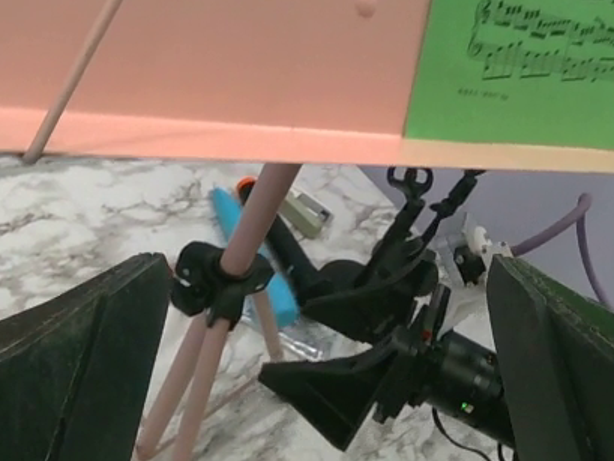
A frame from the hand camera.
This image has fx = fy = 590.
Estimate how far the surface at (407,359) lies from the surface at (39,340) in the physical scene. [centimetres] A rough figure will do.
31

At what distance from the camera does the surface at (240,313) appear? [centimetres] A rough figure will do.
38

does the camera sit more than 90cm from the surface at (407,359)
No.

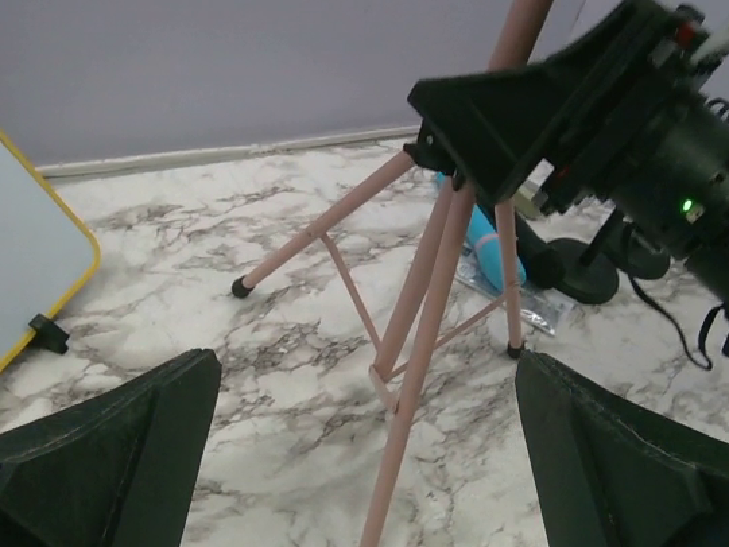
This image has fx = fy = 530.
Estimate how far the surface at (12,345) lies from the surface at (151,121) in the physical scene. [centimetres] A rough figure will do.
34

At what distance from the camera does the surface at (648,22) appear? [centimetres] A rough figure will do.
20

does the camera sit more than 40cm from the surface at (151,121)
Yes.

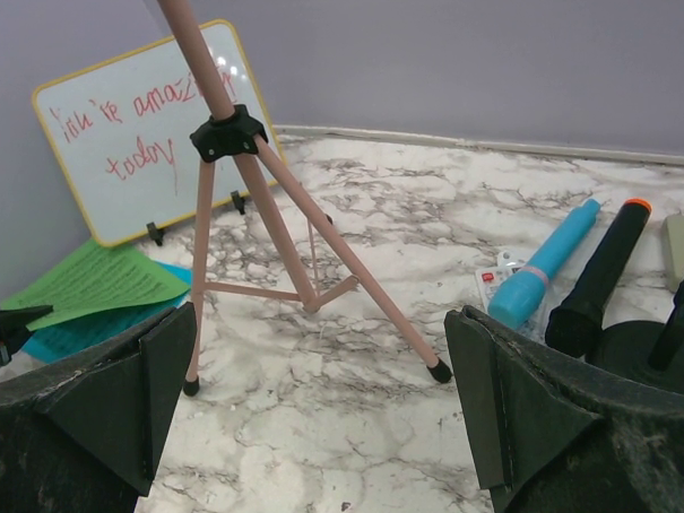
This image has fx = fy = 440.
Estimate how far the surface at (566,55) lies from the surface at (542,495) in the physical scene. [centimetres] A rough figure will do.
66

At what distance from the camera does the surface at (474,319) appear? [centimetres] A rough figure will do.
13

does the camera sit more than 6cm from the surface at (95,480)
Yes.

